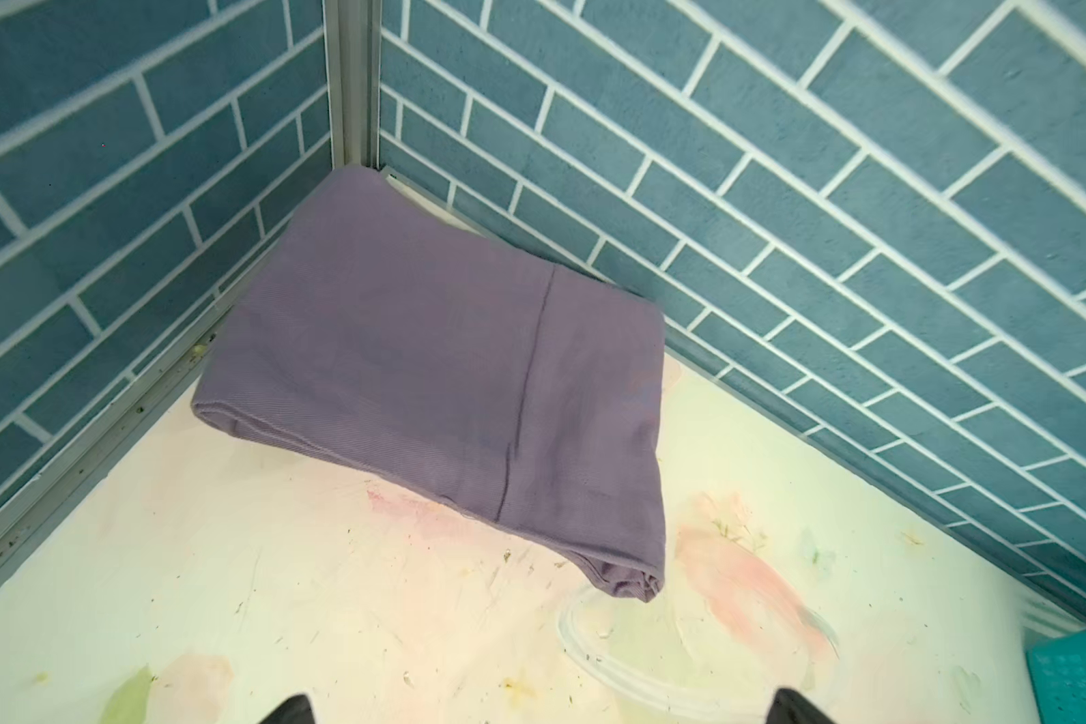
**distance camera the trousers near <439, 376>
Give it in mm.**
352

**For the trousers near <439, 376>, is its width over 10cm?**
yep

